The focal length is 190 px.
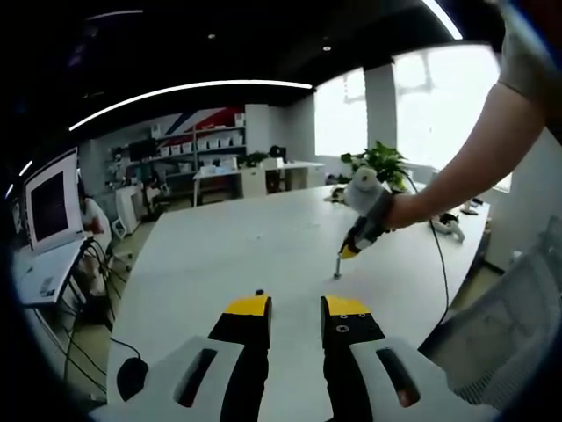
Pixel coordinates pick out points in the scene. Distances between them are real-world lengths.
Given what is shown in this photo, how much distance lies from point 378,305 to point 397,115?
2.903m

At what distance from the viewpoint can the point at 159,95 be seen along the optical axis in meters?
3.430

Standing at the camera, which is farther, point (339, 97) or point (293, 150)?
point (293, 150)

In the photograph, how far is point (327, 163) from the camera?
4.266m

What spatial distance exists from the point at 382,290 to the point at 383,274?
6.4cm

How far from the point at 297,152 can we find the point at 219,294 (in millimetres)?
5470

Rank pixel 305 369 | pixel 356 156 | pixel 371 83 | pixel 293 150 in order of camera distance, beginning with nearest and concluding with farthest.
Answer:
pixel 305 369 → pixel 356 156 → pixel 371 83 → pixel 293 150

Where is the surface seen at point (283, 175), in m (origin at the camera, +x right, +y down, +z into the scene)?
(-0.240, -0.965, 4.425)

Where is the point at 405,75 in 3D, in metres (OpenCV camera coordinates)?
(1.663, -2.081, 1.790)

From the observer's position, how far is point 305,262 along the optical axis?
1.689 ft

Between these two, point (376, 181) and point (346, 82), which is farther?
point (346, 82)

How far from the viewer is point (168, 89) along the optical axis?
8.997 feet

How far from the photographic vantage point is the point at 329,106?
371.3cm

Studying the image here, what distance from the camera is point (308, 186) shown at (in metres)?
3.463

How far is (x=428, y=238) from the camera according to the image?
1.947ft

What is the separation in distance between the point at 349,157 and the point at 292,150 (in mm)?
4986

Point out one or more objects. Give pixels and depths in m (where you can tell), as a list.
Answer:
- stud [337,268]: 0.439 m
- potted plant [379,167]

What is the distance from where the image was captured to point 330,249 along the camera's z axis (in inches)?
22.73
